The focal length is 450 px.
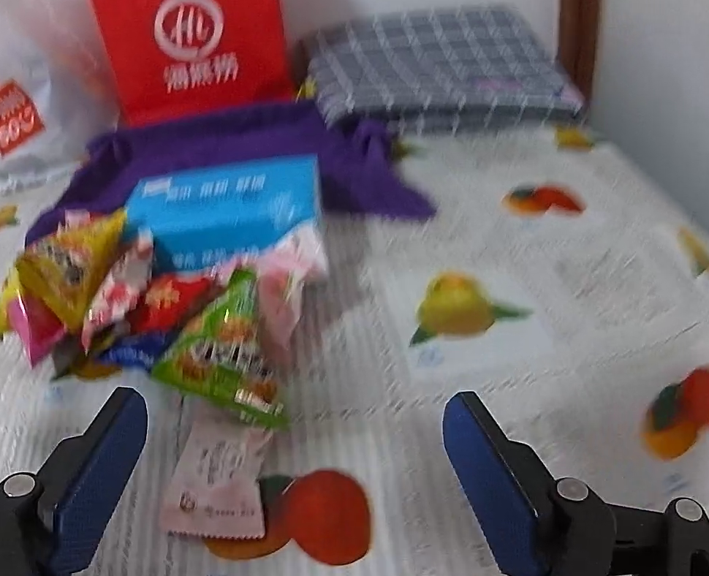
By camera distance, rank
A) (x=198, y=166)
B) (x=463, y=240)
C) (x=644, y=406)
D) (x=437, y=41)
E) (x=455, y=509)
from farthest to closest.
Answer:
1. (x=437, y=41)
2. (x=198, y=166)
3. (x=463, y=240)
4. (x=644, y=406)
5. (x=455, y=509)

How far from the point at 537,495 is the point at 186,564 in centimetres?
18.4

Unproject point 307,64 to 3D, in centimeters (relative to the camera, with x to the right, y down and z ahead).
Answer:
(-5.8, -30.7, 56.5)

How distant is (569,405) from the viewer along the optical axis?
0.239 m

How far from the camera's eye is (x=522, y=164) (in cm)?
45.2

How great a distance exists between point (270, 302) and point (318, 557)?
0.144 m

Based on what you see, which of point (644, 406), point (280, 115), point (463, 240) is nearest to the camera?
point (644, 406)

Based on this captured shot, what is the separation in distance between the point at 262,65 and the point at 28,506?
0.553 metres

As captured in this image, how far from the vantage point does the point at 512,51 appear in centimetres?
56.1

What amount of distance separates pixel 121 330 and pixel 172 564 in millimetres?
159

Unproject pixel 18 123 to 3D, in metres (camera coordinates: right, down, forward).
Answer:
(-0.438, -0.220, 0.445)

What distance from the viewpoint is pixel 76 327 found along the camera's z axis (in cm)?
26.7

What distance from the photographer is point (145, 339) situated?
26.2 cm

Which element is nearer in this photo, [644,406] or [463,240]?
[644,406]

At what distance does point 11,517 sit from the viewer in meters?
0.053

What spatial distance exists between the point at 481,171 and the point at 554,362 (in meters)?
0.243

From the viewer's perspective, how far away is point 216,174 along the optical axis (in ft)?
1.120

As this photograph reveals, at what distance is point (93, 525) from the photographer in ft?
0.224

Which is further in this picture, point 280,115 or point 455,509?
point 280,115

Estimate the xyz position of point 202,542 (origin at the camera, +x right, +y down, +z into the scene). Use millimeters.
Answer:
(-71, 128, 190)

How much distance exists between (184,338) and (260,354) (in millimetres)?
42

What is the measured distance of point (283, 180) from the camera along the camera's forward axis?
327 mm

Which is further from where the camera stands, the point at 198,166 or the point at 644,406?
the point at 198,166
